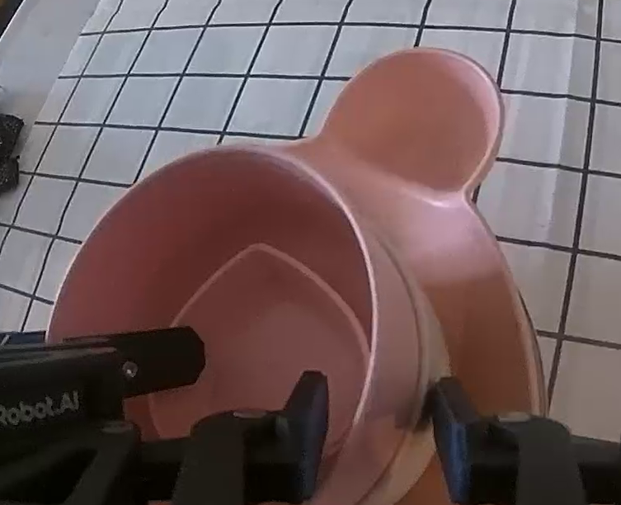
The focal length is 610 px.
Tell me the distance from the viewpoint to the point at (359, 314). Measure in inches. 6.5 in
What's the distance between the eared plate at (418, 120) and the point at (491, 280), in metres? 0.085 m
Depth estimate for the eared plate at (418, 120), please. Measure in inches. 9.1 in
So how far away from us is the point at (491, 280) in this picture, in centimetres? 17.1 cm
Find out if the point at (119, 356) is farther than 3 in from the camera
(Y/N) Y
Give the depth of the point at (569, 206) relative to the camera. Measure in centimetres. 24.9 cm
